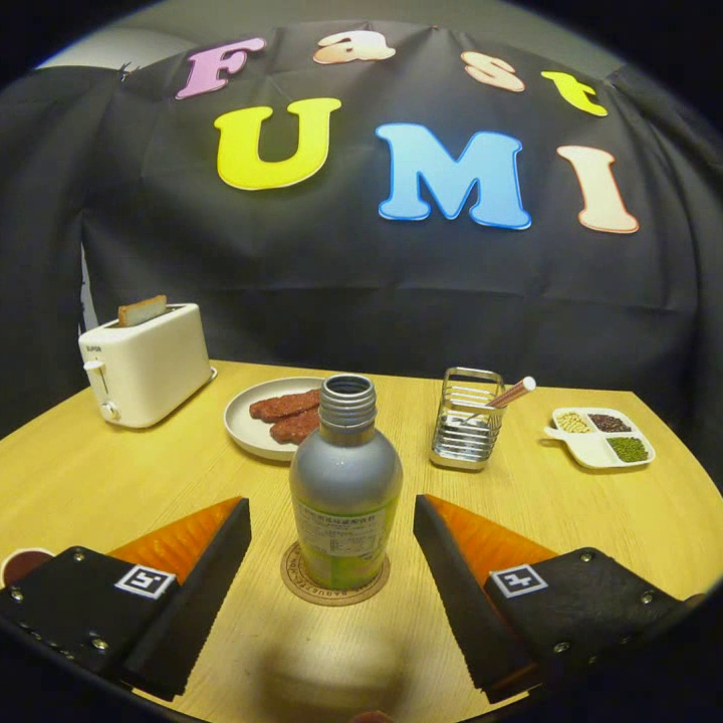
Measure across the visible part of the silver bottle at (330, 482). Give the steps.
Actual span: about 5.6 cm
Endpoints: (290, 482), (402, 482)
Apparent span = 402 - 290 = 112 px
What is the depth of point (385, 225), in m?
0.615
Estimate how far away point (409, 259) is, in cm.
63.1
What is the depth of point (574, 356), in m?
0.584
